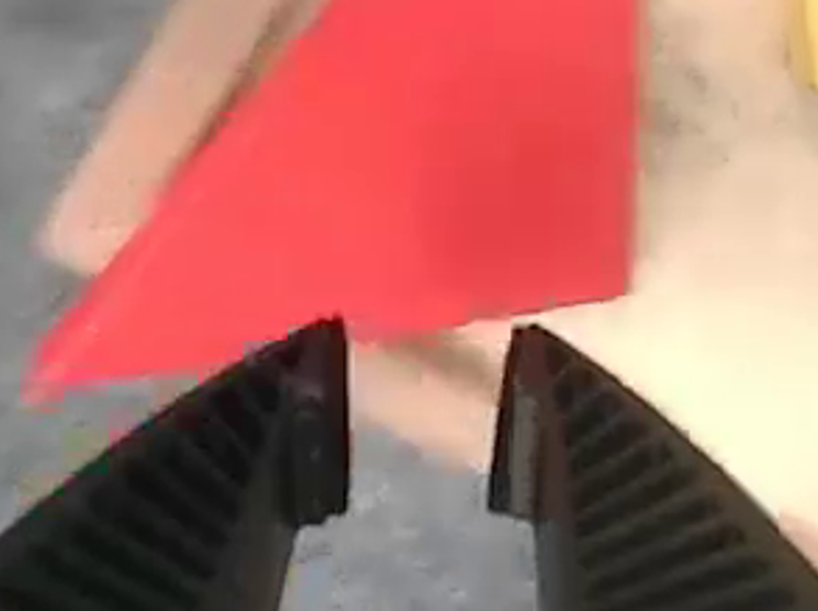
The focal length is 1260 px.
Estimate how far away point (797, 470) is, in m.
0.17
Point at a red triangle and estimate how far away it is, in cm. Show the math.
Position in the image: (425, 174)
Endpoints: (316, 17), (627, 284)
Span in the image = sqrt((627 - 316)^2 + (284 - 17)^2) = 410 px
True span ≈ 5.2 cm
Depth = focal length * true span / span in the image = 1260 * 5.2 / 410 = 16.0 cm
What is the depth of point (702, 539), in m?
0.10
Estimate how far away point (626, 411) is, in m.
0.11
